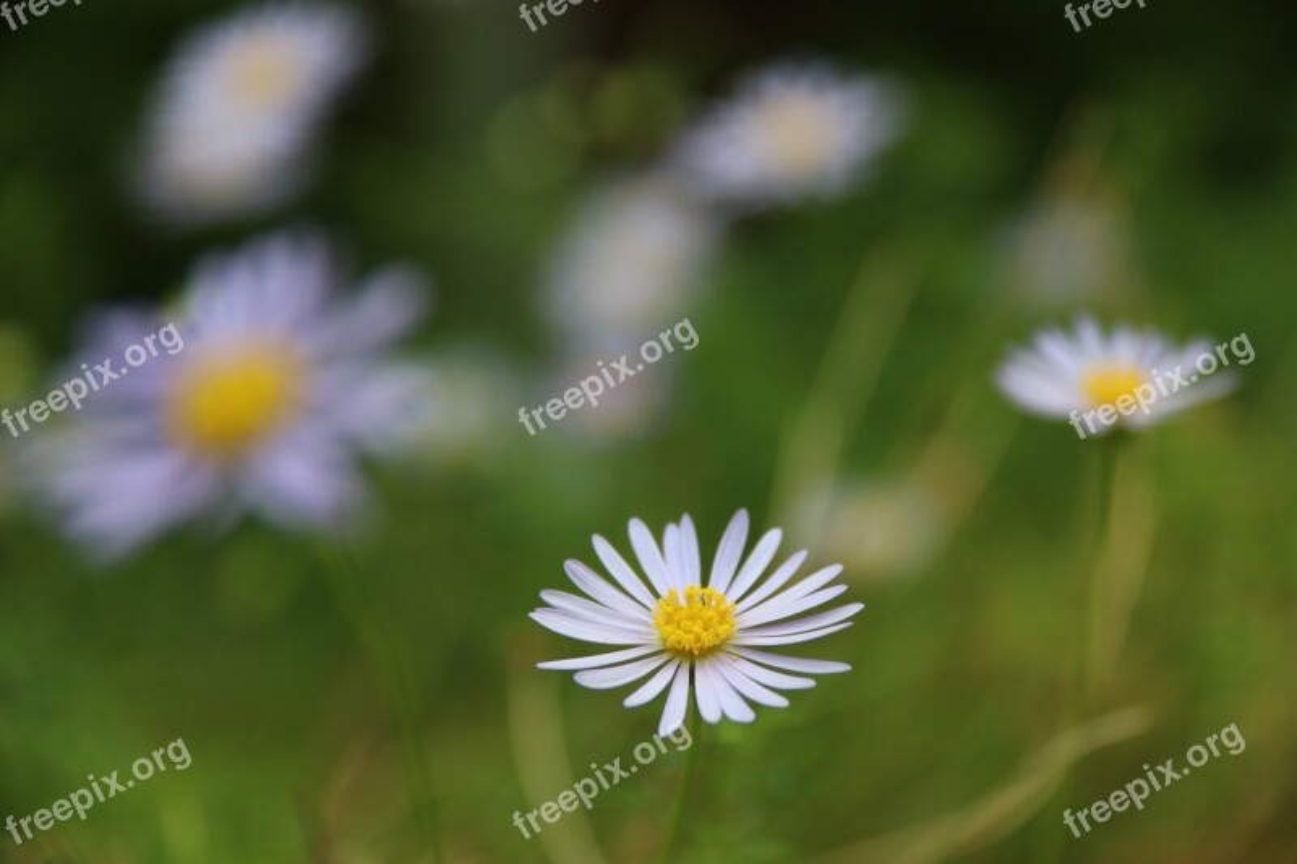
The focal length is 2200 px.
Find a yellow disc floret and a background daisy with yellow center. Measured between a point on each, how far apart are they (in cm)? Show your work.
Yellow disc floret: pixel (234, 401), depth ≈ 14.7 cm
Background daisy with yellow center: pixel (240, 404), depth ≈ 14.8 cm
Gap in the image plane ≈ 0.0 cm
Depth gap = 14.8 − 14.7 = 0.1 cm
Distance = √(gap in the image plane² + depth gap²) = √(0.0² + 0.1²) = 0.1 cm
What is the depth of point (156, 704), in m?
0.193
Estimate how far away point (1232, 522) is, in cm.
18.1
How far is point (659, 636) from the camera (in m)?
0.117
